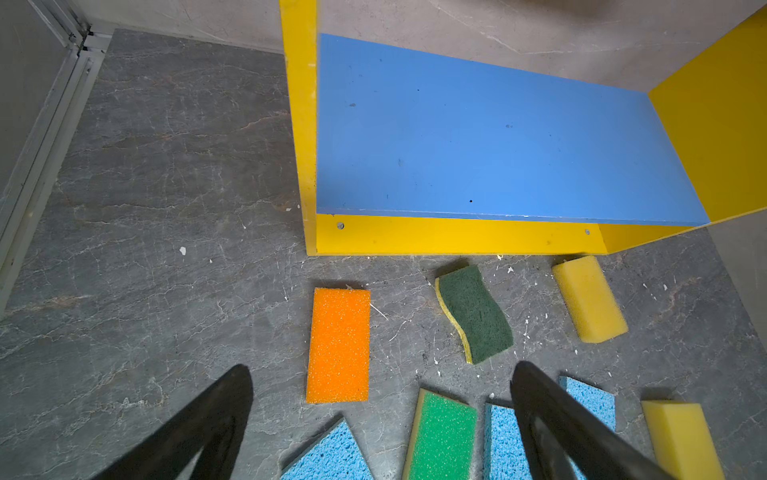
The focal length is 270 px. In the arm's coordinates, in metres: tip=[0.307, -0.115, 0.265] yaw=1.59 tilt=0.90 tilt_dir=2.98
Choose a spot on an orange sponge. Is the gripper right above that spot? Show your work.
Orange sponge: pixel (339, 347)
Where the gripper would land: (337, 364)
Gap right in the picture ≈ 0.001 m
Gap up in the picture ≈ 0.017 m
Picture right, in the arm's axes = (cos(yaw), sin(yaw)) = (cos(1.59), sin(1.59)) = (-0.019, 1.000)
Picture up, in the arm's axes = (-sin(yaw), cos(yaw)) = (-1.000, -0.019)
Move = gap right * picture right + gap up * picture up = 0.001 * (-0.019, 1.000) + 0.017 * (-1.000, -0.019) = (-0.017, 0.001) m
Target = tip + move = (0.307, -0.115) + (-0.017, 0.001) = (0.290, -0.114) m
Length of the move = sqrt((-0.017)^2 + 0.001^2) = 0.017 m
Lined up (within 0.02 m)? 0.017 < 0.02, so yes
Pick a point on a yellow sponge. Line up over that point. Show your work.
Yellow sponge: pixel (595, 312)
Where the gripper would land: (337, 364)
Gap right in the picture ≈ 0.371 m
Gap up in the picture ≈ 0.061 m
Picture right, in the arm's axes = (cos(yaw), sin(yaw)) = (cos(1.59), sin(1.59)) = (-0.019, 1.000)
Picture up, in the arm's axes = (-sin(yaw), cos(yaw)) = (-1.000, -0.019)
Move = gap right * picture right + gap up * picture up = 0.371 * (-0.019, 1.000) + 0.061 * (-1.000, -0.019) = (-0.068, 0.370) m
Target = tip + move = (0.307, -0.115) + (-0.068, 0.370) = (0.239, 0.255) m
Length of the move = sqrt((-0.068)^2 + 0.370^2) = 0.376 m
Lined up before moving (within 0.02 m)? 0.376 >= 0.02, so no
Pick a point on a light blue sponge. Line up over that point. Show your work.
Light blue sponge: pixel (595, 399)
Where the gripper would land: (337, 364)
Gap right in the picture ≈ 0.349 m
Gap up in the picture ≈ -0.044 m
Picture right, in the arm's axes = (cos(yaw), sin(yaw)) = (cos(1.59), sin(1.59)) = (-0.019, 1.000)
Picture up, in the arm's axes = (-sin(yaw), cos(yaw)) = (-1.000, -0.019)
Move = gap right * picture right + gap up * picture up = 0.349 * (-0.019, 1.000) + (-0.044) * (-1.000, -0.019) = (0.037, 0.350) m
Target = tip + move = (0.307, -0.115) + (0.037, 0.350) = (0.344, 0.235) m
Length of the move = sqrt(0.037^2 + 0.350^2) = 0.352 m
Lined up before moving (within 0.02 m)? 0.352 >= 0.02, so no
